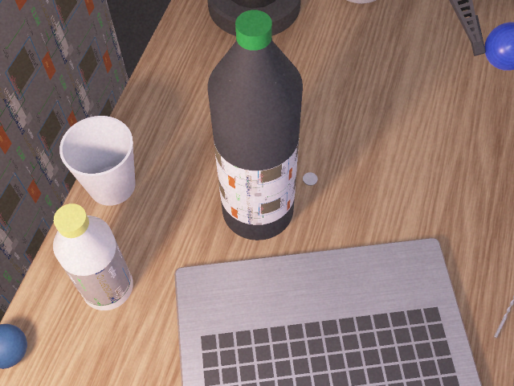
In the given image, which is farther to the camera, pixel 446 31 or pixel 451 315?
pixel 446 31

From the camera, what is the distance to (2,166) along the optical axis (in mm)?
1280

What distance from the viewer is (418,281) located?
73.5cm

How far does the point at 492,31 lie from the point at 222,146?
0.270 metres

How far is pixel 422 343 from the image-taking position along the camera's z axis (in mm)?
698

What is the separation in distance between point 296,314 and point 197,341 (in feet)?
0.371

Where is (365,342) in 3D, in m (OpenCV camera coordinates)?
(0.117, 0.161, 0.699)

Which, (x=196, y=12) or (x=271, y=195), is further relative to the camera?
(x=196, y=12)

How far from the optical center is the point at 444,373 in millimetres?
681

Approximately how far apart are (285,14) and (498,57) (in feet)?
1.336

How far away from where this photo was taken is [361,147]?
0.843 metres

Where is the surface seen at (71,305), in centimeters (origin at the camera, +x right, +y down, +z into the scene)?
(-21.1, 12.8, 73.8)

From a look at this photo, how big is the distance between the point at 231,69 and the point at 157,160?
30.4cm

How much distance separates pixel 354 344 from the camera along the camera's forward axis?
698 millimetres

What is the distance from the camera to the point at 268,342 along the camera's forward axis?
27.59 inches

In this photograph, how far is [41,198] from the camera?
1469mm
